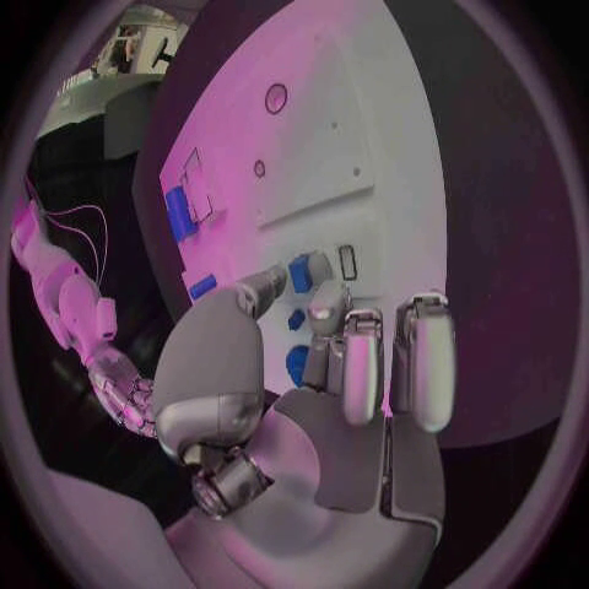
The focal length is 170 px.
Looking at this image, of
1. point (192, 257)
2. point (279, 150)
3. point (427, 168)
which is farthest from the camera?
point (192, 257)

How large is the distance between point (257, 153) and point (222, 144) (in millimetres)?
52

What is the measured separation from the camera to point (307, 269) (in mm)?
132

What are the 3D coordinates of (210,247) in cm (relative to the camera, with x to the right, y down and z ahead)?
(-12.2, -5.3, 21.3)

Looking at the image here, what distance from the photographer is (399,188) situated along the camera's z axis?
0.306 feet

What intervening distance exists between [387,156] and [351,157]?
0.026 m

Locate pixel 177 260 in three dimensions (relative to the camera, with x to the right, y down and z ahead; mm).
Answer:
(-266, -60, 311)

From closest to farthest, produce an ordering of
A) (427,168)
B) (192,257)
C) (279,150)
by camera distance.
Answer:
(427,168)
(279,150)
(192,257)

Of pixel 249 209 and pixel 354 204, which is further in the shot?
pixel 249 209

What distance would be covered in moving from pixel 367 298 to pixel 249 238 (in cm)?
12.9

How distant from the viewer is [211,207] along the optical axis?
15.8 centimetres

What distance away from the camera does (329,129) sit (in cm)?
9.4

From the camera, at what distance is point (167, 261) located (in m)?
0.348

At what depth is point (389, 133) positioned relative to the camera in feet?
0.267

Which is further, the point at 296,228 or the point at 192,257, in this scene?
the point at 192,257

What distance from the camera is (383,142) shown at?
8.6 cm

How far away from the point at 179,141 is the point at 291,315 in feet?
0.871

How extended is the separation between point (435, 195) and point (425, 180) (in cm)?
1.1

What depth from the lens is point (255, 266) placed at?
0.589 ft

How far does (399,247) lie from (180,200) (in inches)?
10.33

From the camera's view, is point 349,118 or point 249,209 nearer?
point 349,118

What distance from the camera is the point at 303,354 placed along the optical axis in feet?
0.612

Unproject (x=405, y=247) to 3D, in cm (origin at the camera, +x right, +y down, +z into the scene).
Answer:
(8.1, -2.8, 10.6)
